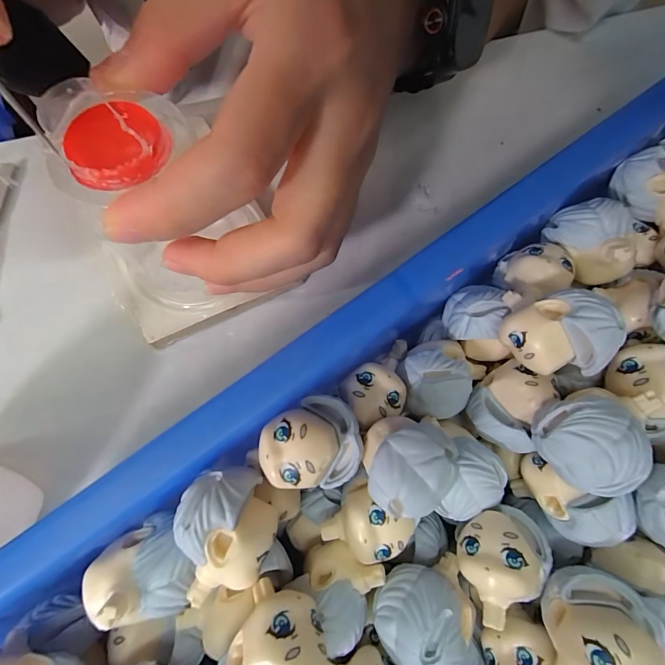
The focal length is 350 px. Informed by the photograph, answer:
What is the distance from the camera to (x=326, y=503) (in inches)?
4.52

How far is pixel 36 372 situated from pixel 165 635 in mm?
119

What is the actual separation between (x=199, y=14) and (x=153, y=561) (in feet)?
0.475

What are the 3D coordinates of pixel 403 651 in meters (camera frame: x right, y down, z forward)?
(0.017, 0.078, 0.087)

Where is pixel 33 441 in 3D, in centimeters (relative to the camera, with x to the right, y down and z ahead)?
(-12.2, 4.4, 14.4)

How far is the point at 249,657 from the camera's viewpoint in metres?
0.074

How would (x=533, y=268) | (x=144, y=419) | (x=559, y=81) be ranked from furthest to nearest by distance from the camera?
(x=559, y=81) > (x=144, y=419) > (x=533, y=268)

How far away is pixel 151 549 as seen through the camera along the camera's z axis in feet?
0.287

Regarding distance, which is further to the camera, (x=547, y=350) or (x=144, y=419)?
(x=144, y=419)

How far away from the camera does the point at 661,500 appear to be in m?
0.083

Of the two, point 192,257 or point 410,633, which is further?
point 192,257

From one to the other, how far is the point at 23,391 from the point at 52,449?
29mm

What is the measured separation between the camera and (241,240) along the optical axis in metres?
0.102

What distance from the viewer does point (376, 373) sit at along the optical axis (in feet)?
0.349

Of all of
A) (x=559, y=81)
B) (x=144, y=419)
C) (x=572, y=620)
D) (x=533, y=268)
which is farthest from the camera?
(x=559, y=81)

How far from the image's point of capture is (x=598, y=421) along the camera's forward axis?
0.083m

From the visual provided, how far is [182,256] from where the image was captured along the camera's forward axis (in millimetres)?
108

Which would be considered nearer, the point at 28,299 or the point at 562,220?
the point at 562,220

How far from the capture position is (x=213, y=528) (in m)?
0.080

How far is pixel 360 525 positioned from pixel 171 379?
0.331 ft

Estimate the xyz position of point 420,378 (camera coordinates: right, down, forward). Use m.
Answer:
(0.026, 0.014, 0.106)

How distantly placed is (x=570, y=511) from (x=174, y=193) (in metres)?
0.130

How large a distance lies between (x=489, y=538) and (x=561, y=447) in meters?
0.030
